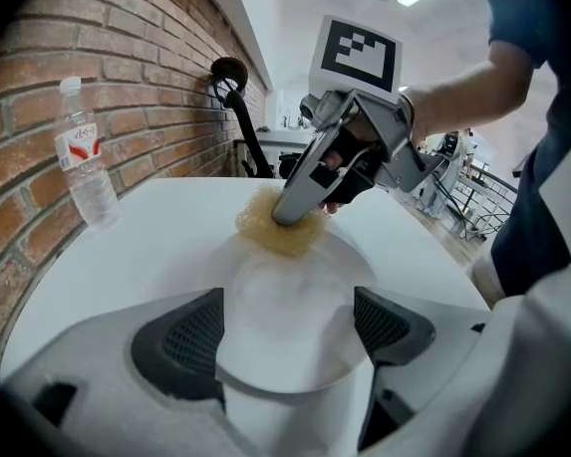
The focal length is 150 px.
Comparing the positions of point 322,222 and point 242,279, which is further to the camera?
point 322,222

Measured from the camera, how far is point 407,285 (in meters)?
0.125

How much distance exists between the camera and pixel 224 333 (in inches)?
3.63

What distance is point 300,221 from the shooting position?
156 millimetres

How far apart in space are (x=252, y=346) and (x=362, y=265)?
125 millimetres

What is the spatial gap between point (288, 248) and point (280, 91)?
3058 millimetres

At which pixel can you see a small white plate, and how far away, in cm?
(290, 306), 11.2 cm

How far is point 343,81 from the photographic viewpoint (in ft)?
0.270

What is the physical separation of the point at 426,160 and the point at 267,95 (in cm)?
280.0

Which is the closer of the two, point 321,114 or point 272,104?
point 321,114

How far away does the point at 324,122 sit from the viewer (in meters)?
0.121

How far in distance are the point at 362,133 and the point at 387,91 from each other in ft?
0.143

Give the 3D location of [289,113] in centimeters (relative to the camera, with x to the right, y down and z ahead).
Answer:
(8.2, -303.5, 332.1)

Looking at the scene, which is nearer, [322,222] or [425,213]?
[322,222]

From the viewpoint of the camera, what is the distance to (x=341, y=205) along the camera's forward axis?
183mm

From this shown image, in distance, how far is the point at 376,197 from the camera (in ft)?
0.931

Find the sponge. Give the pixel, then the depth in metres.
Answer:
(278,227), 0.157 metres

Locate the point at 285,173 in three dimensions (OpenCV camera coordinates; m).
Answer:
(-0.002, -0.466, 1.226)

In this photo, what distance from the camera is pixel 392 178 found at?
0.125 meters
